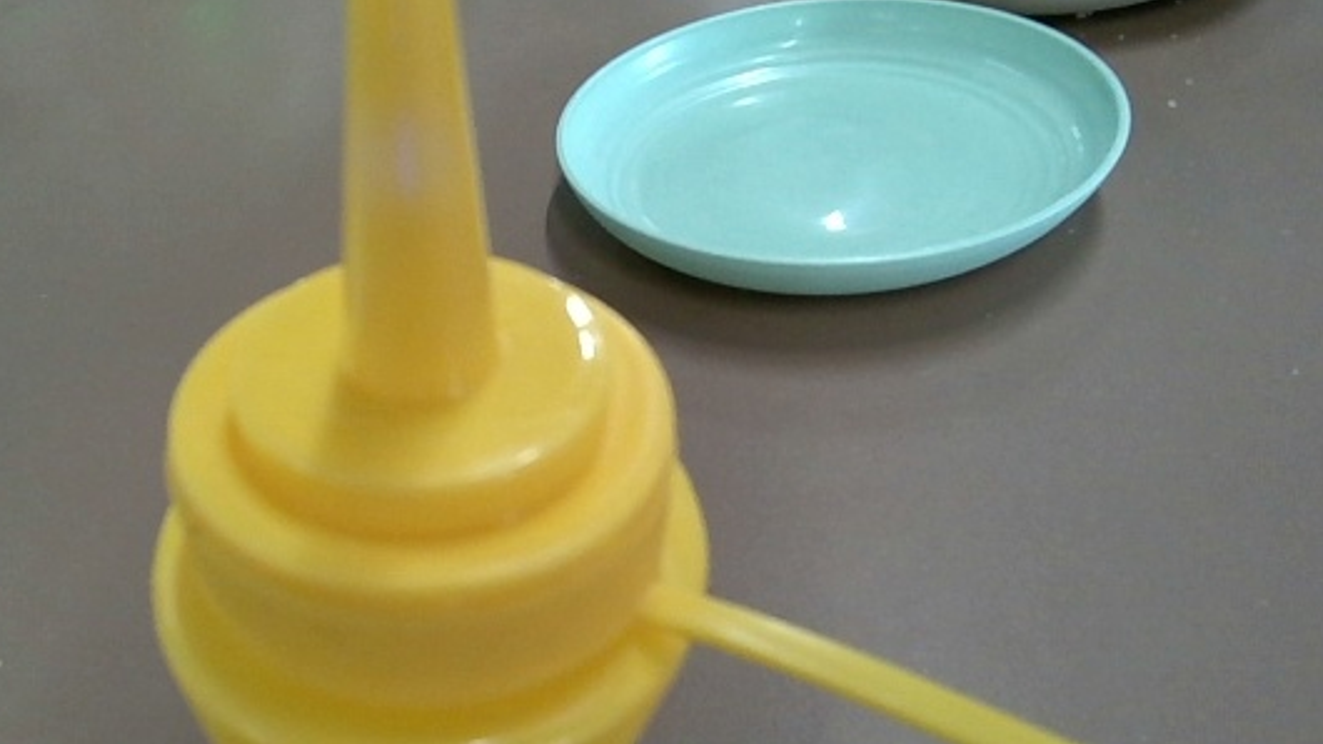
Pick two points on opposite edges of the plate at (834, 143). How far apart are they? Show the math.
Real span ≈ 19.2 cm
Edge pixels: (557, 146), (1124, 146)
Apparent span = 1124 - 557 = 567 px
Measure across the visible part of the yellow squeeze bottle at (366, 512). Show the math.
Real span ≈ 4.6 cm
Edge pixels: (158, 617), (657, 366)
Apparent span = √((657 - 158)² + (617 - 366)²) = 559 px
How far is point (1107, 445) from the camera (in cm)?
25.8
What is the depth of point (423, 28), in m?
0.06
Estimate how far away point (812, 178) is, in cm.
35.7
